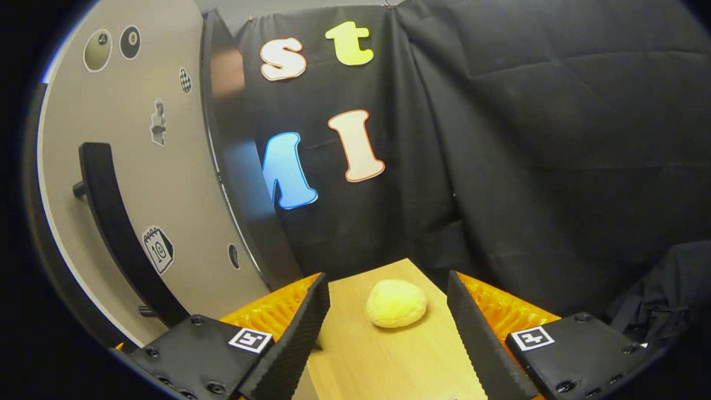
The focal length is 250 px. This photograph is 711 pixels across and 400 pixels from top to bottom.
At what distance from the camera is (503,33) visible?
1.636 feet

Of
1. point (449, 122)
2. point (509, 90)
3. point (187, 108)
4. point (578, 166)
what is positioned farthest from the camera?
point (449, 122)

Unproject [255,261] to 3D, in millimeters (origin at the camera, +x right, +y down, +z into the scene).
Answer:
(-179, 125, 394)

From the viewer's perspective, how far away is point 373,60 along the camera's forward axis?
0.895 metres

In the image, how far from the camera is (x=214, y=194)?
32.3 cm

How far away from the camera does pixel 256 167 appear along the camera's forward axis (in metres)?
0.587

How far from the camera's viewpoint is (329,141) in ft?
2.941

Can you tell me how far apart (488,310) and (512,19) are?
36.16 inches

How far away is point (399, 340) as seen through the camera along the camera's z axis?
1.788 ft

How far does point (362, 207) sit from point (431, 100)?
1.782 feet

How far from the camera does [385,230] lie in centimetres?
98.5

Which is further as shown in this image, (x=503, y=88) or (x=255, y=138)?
(x=255, y=138)

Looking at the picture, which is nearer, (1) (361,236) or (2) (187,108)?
(2) (187,108)

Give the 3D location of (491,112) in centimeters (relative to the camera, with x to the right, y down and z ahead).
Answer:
(44.4, -32.1, 66.0)

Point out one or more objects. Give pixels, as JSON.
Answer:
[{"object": "table", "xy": [385, 370]}]

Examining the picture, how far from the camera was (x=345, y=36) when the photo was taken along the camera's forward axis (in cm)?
86.5

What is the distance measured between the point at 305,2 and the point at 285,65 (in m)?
0.500

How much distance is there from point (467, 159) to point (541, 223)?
14.51 inches
